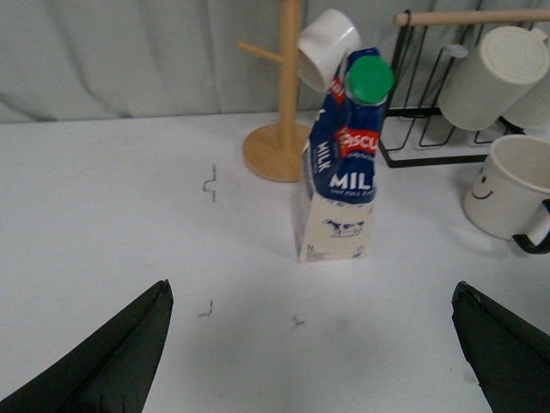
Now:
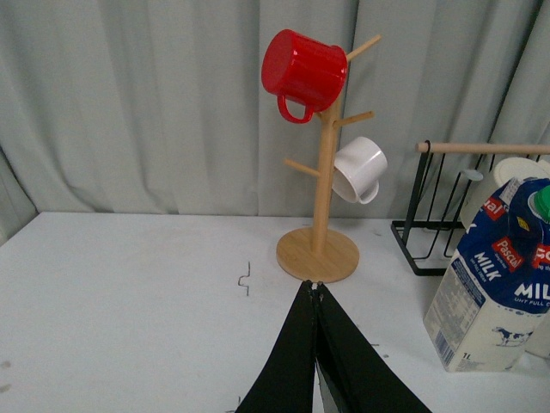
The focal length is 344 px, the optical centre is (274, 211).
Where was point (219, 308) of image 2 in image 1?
[185, 216]
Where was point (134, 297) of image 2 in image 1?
[92, 212]
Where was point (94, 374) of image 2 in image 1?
[60, 293]
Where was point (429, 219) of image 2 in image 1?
[406, 107]
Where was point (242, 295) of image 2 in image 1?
[208, 201]
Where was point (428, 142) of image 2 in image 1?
[408, 12]
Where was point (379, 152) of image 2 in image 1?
[351, 28]
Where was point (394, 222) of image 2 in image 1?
hidden
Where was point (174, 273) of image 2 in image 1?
[134, 183]
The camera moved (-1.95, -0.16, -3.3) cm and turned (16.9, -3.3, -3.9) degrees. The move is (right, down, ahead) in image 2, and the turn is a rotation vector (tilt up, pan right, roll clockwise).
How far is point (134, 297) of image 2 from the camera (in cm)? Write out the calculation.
Match in image 1: (92, 212)
Lens distortion: small
Corrected for the turn = (92, 212) rotated by (-16.9, 3.3, 3.9) degrees = (107, 303)
Shift in x = 107 − 134 = -27 px
Pixels from centre = 107 − 274 = -167 px
Depth = (focal length × move right − pixels from centre × move ahead) ÷ shift = (344 × (-1.95) − (-167) × (-3.3)) ÷ (-27) = (-670.8 − 551.1) ÷ (-27) = -1221.9 ÷ (-27) = 45.3 cm
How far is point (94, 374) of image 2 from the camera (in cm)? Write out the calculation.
Match in image 1: (60, 293)
Lens distortion: small
Corrected for the turn = (60, 293) rotated by (-16.9, 3.3, 3.9) degrees = (55, 390)
Shift in x = 55 − 94 = -39 px
Pixels from centre = 55 − 274 = -219 px
Depth = (focal length × move right − pixels from centre × move ahead) ÷ shift = (344 × (-1.95) − (-219) × (-3.3)) ÷ (-39) = (-670.8 − 722.7) ÷ (-39) = -1393.5 ÷ (-39) = 35.7 cm
